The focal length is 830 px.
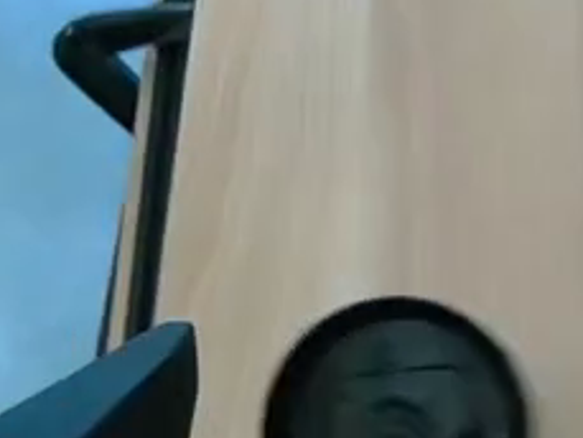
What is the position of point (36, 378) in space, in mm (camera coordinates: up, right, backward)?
(-251, -398, -1330)

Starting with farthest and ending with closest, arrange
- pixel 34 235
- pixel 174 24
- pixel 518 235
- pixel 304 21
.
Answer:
pixel 34 235, pixel 174 24, pixel 304 21, pixel 518 235

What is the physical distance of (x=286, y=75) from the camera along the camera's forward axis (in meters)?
0.375

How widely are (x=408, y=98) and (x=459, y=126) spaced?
0.086 ft

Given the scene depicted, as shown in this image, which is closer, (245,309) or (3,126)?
(245,309)

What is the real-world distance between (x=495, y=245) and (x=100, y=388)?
0.852 ft

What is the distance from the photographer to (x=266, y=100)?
373mm

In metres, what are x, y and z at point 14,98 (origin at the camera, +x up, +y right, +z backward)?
(0.219, -0.500, -1.532)

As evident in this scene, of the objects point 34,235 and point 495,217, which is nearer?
point 495,217

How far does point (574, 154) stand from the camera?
32.7 centimetres

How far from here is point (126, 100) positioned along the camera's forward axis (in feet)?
1.564

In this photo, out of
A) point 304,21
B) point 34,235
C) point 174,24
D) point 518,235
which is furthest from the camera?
point 34,235

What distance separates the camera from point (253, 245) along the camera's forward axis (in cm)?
35.1

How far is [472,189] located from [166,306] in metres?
0.137

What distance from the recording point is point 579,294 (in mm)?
309

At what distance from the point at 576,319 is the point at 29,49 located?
4.704 ft

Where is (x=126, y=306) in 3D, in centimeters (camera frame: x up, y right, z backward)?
(-4.1, -7.6, -38.9)

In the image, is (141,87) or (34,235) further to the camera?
(34,235)

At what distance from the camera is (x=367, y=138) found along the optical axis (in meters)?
0.354

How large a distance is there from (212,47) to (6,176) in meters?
1.178

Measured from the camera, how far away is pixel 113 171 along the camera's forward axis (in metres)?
1.420

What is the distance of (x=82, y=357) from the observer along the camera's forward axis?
1.320 metres

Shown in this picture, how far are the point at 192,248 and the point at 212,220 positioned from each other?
1.5cm
